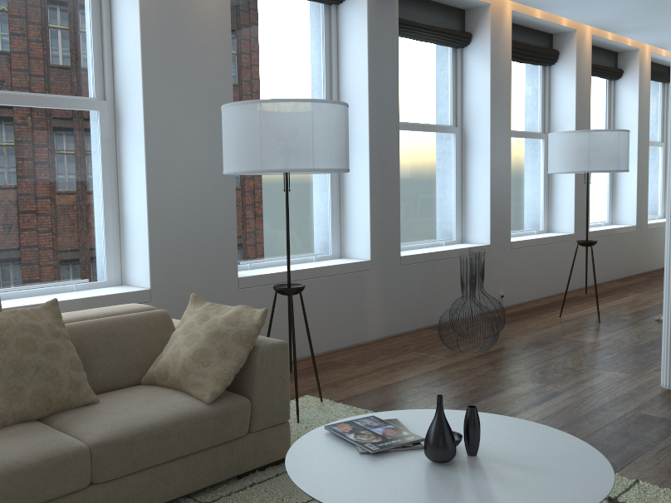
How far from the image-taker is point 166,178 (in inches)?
179

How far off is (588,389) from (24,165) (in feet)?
12.0

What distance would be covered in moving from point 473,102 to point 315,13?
2128mm

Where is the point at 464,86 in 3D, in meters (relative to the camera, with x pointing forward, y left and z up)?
(7.41, -1.29, 1.65)

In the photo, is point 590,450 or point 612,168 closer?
point 590,450

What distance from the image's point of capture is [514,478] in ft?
7.24

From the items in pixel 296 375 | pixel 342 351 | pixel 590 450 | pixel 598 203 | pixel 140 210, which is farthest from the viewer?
pixel 598 203

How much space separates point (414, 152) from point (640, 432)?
3721 millimetres

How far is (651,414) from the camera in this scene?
13.4 feet

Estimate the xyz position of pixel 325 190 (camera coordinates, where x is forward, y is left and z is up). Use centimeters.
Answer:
(608, 8, 50)

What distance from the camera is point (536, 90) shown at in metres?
8.62

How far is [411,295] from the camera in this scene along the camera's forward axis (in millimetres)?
6443

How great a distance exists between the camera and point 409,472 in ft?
7.41

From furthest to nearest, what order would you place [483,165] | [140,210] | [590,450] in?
[483,165] > [140,210] > [590,450]

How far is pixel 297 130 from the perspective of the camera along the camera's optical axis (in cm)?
371

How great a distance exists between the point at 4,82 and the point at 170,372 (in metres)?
2.09

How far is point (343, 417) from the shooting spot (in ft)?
13.3

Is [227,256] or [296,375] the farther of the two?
[227,256]

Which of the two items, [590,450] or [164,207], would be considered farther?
[164,207]

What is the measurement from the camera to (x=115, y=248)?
4667 mm

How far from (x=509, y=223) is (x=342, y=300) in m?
2.59

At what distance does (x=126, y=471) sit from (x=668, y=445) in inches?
101

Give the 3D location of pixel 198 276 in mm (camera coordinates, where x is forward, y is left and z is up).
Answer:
(4759, 888, -165)
